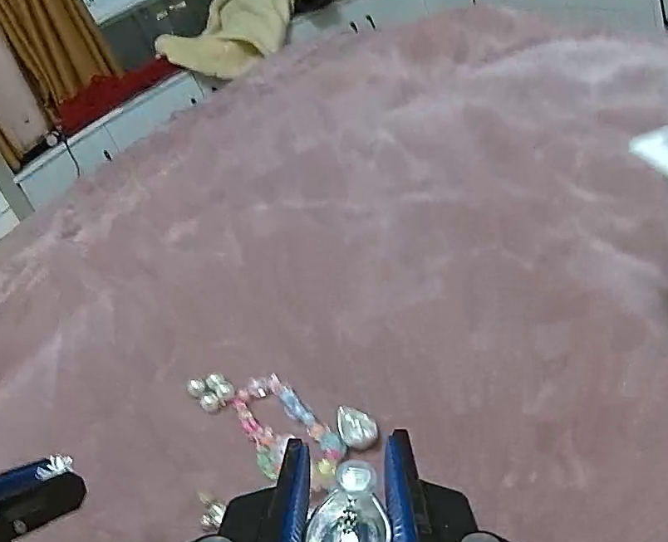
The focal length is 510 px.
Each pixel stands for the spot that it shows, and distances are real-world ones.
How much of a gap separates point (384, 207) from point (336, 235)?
45 millimetres

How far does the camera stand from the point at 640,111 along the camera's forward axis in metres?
0.38

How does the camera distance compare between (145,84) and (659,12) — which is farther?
(145,84)

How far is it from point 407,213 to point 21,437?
36.3 cm

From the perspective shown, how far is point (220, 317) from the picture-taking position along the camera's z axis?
1.202 ft

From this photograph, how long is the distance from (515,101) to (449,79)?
0.400 feet

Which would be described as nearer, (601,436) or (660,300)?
(601,436)

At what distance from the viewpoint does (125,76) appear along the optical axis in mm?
1658

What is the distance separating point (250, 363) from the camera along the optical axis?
320 millimetres

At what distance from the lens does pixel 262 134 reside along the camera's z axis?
1.881 feet

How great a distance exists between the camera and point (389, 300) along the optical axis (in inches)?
12.43

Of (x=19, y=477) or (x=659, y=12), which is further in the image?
(x=659, y=12)

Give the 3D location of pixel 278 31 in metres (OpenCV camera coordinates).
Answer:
(-0.199, -0.857, 1.675)

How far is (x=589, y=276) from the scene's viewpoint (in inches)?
10.55

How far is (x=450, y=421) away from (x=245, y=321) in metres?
0.17

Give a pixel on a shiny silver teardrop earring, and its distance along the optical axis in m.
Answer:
(346, 535), 0.092 m

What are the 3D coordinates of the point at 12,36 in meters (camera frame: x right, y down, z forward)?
(-1.228, -0.930, 1.526)

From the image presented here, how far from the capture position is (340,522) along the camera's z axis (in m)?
0.10
